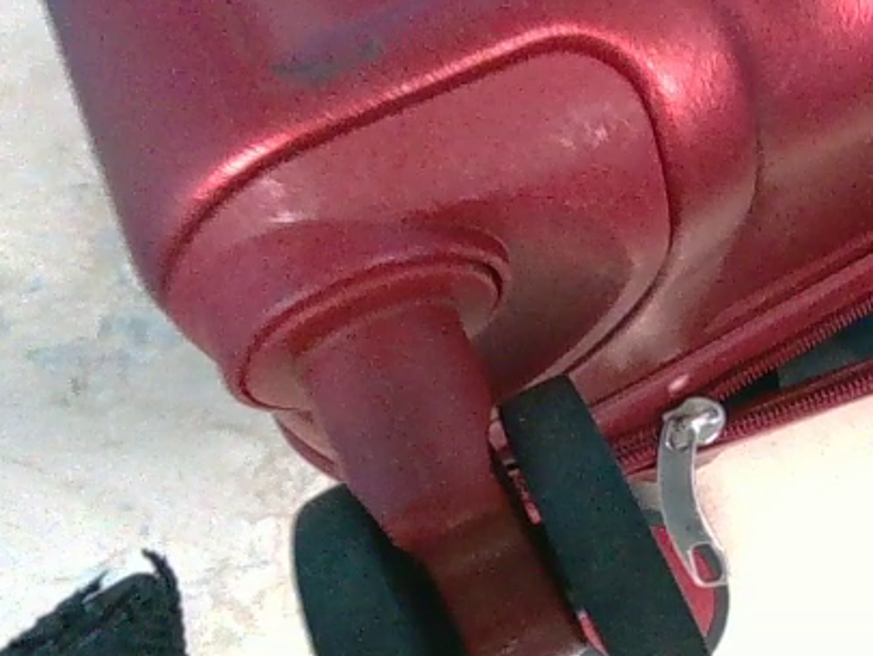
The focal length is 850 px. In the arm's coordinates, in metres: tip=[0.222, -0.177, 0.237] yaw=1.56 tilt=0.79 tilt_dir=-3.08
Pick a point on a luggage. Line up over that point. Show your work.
Luggage: pixel (503, 46)
Going straight down, the gripper lands at: (569, 615)
Offset right in the image ≈ -0.007 m
Offset up in the image ≈ 0.071 m
Image right, in the arm's axes = (cos(yaw), sin(yaw)) = (cos(1.56), sin(1.56)) = (0.011, 1.000)
Image up, in the arm's axes = (-sin(yaw), cos(yaw)) = (-1.000, 0.011)
Move = offset right × image right + offset up × image up = -0.007 × (0.011, 1.000) + 0.071 × (-1.000, 0.011) = (-0.071, -0.006) m
Goal = tip + move = (0.222, -0.177) + (-0.071, -0.006) = (0.151, -0.183) m
Length of the move = √((-0.071)² + (-0.006)²) = 0.071 m
Lined up before moving (within 0.02 m)? 0.071 ≥ 0.02, so no
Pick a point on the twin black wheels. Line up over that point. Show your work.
Twin black wheels: pixel (600, 553)
Going straight down, the gripper lands at: (569, 615)
Offset right in the image ≈ 0.004 m
Offset up in the image ≈ 0.009 m
Image right, in the arm's axes = (cos(yaw), sin(yaw)) = (cos(1.56), sin(1.56)) = (0.011, 1.000)
Image up, in the arm's axes = (-sin(yaw), cos(yaw)) = (-1.000, 0.011)
Move = offset right × image right + offset up × image up = 0.004 × (0.011, 1.000) + 0.009 × (-1.000, 0.011) = (-0.009, 0.004) m
Goal = tip + move = (0.222, -0.177) + (-0.009, 0.004) = (0.213, -0.173) m
Length of the move = √((-0.009)² + 0.004²) = 0.010 m
Lined up before moving (within 0.02 m)? 0.010 < 0.02, so yes
